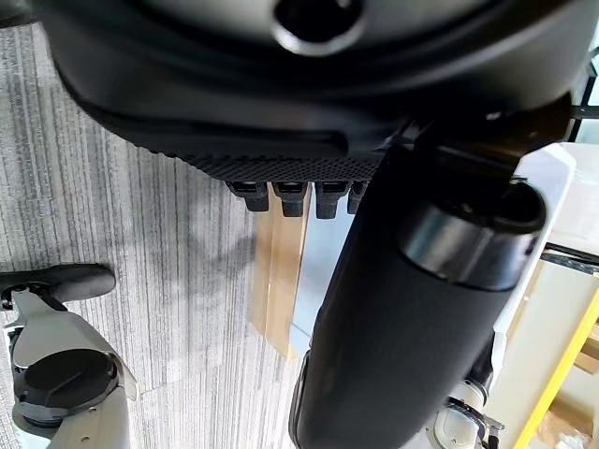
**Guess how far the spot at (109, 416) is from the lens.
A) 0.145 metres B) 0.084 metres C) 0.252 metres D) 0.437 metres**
C

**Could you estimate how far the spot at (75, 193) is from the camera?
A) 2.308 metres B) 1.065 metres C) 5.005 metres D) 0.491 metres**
D

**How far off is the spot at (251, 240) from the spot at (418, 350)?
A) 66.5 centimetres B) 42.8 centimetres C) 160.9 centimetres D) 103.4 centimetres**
A

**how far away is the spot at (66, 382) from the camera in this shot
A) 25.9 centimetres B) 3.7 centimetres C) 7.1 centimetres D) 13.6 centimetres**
A

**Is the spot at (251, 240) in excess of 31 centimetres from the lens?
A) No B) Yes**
B

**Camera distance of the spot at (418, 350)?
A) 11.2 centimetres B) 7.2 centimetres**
B

